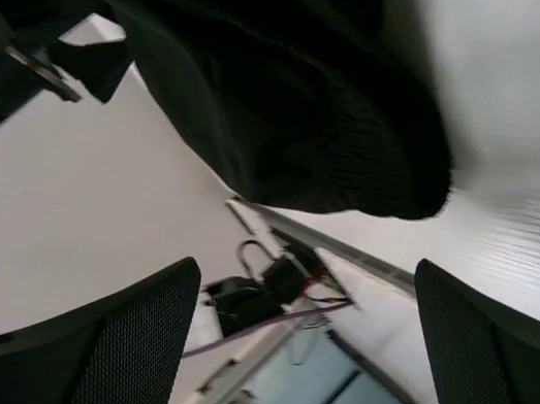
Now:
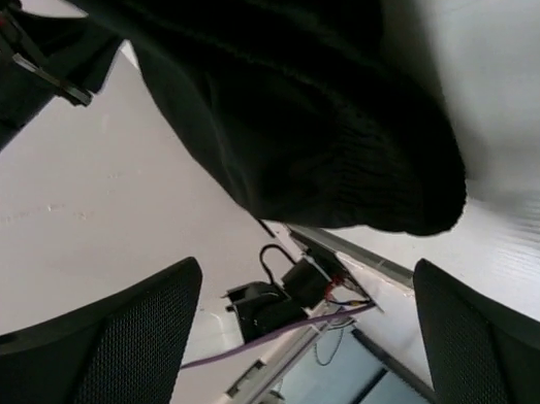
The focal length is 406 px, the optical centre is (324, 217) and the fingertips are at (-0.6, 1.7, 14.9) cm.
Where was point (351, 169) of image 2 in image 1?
[345, 154]
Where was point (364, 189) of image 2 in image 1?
[356, 173]
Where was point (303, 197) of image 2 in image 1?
[295, 181]
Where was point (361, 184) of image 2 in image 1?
[353, 169]
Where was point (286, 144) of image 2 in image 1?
[284, 127]
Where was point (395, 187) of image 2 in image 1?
[386, 171]
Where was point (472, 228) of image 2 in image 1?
[453, 215]
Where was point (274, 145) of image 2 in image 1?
[272, 127]
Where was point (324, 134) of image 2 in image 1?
[321, 119]
